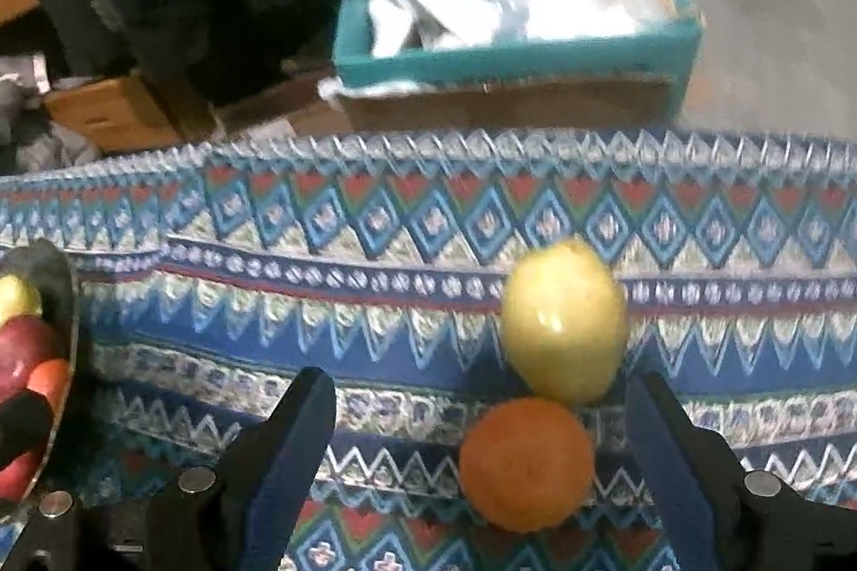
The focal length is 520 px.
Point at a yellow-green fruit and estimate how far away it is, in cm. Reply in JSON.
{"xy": [563, 306], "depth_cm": 23.3}
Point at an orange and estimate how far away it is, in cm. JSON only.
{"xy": [525, 461], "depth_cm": 21.0}
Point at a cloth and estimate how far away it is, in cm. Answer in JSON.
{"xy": [819, 309], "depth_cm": 27.3}
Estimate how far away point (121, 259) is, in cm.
34.8
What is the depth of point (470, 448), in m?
0.219
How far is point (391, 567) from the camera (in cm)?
23.1
